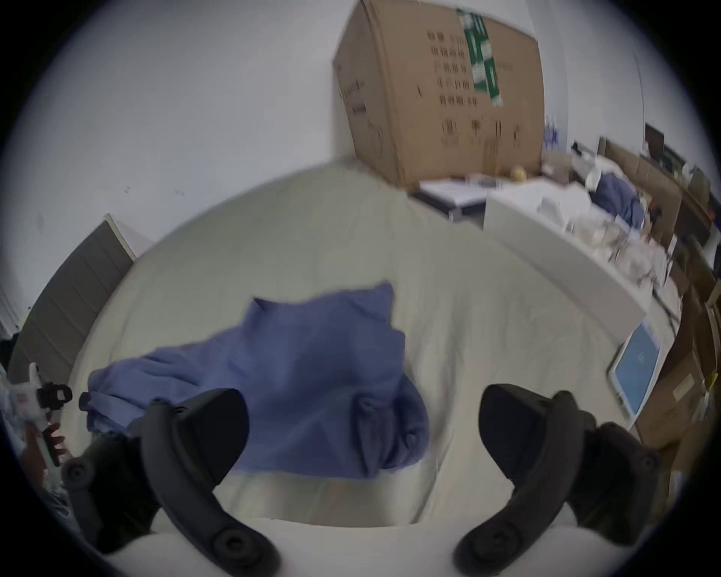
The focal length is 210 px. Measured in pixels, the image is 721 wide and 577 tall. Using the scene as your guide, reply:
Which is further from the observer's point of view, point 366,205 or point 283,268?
point 366,205

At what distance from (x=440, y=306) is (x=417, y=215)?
0.673 ft

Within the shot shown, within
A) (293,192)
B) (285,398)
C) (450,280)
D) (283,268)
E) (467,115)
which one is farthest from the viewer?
(293,192)

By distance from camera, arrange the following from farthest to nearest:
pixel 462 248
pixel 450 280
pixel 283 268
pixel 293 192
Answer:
1. pixel 293 192
2. pixel 283 268
3. pixel 462 248
4. pixel 450 280

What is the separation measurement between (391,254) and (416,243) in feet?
0.144

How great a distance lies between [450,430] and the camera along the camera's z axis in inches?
5.25

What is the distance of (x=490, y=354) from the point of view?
0.555ft

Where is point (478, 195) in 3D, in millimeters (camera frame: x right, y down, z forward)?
(233, -183, 353)

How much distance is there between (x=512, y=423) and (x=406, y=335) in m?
0.147

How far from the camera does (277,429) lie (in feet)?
0.525

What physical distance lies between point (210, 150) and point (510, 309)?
3.987 ft

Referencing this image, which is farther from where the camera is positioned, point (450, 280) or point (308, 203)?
point (308, 203)

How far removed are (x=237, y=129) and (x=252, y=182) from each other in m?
0.284

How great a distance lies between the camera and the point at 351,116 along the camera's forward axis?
55.9 cm

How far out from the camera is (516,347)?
0.166m

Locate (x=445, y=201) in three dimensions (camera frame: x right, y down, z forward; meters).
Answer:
(0.161, -0.164, 0.359)

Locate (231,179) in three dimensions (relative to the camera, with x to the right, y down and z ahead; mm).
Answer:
(-631, -535, 837)

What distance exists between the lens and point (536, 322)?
0.177 metres

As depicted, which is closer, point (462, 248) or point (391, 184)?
point (462, 248)

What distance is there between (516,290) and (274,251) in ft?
1.221

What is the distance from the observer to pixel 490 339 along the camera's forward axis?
0.179 meters

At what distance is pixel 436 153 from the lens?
440 mm

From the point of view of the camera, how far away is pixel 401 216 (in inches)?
14.27
